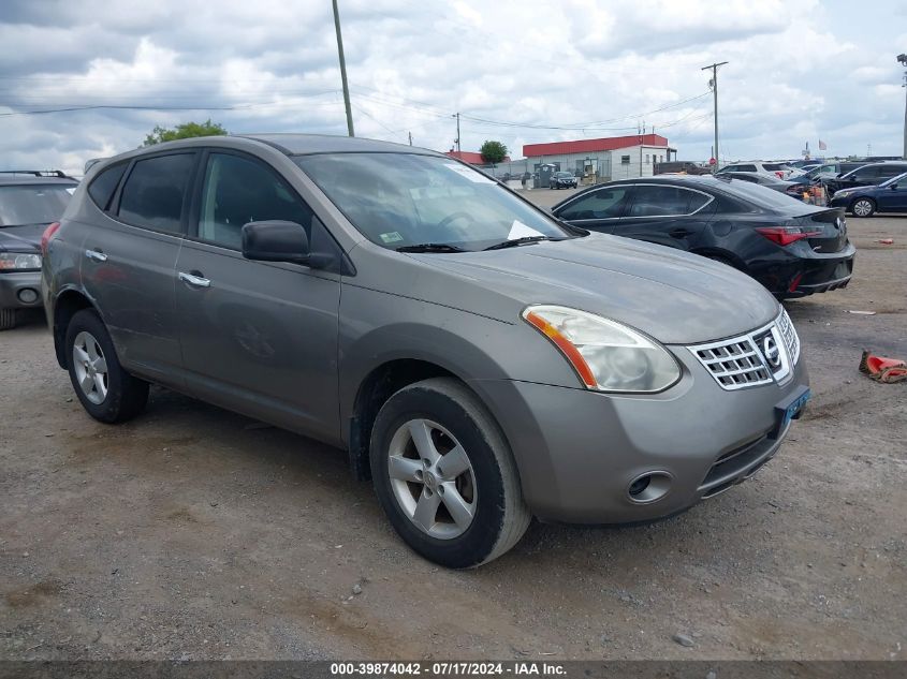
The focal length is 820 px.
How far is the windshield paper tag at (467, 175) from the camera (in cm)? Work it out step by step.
Endpoints: (444, 165), (496, 181)
True span ≈ 30.8 cm
Span in the image = √((496 - 444)² + (181 - 165)²) = 54 px
Distance from the camera = focal length · true span / span in the image = 820 · 30.8 / 54 = 467.7 cm
